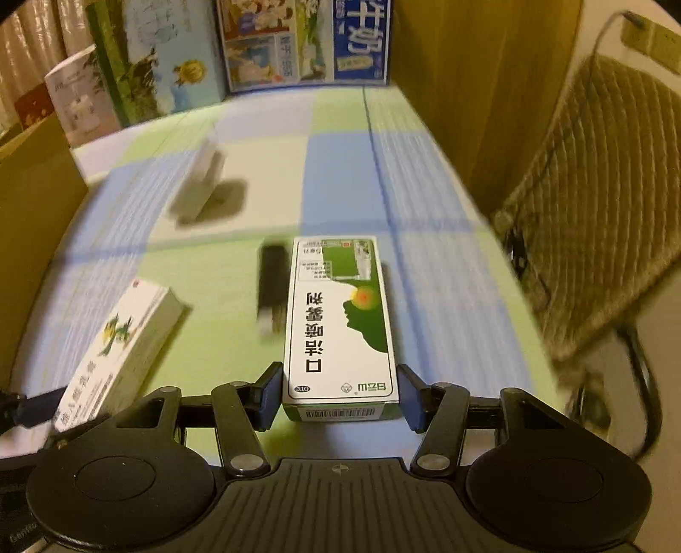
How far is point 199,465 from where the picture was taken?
0.053 m

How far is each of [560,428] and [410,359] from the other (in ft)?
0.423

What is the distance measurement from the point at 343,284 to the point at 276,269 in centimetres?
8.1

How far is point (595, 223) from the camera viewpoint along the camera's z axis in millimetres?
461

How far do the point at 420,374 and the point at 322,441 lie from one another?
7.0 cm

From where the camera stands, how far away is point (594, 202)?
17.99 inches

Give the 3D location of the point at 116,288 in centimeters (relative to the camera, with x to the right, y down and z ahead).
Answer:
(-19.1, -0.5, 22.5)

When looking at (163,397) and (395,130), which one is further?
(395,130)

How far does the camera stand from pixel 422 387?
0.346 feet

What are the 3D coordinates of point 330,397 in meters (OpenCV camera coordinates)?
(-0.004, 0.042, 0.126)

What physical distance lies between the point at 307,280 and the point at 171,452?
0.386 feet

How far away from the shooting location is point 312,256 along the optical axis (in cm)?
17.3

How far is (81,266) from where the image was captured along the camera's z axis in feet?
0.790

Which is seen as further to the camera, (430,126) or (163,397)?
(430,126)

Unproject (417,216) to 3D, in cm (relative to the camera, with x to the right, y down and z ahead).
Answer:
(6.7, -6.7, 26.4)

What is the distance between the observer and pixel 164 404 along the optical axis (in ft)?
0.253

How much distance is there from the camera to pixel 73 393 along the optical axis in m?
0.146

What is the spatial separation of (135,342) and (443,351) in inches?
7.63

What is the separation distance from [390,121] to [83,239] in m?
0.405

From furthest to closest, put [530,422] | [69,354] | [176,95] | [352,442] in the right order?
[176,95]
[69,354]
[352,442]
[530,422]

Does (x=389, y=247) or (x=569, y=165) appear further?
(x=569, y=165)

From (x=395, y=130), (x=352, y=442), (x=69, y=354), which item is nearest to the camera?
(x=352, y=442)

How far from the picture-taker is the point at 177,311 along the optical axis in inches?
8.01
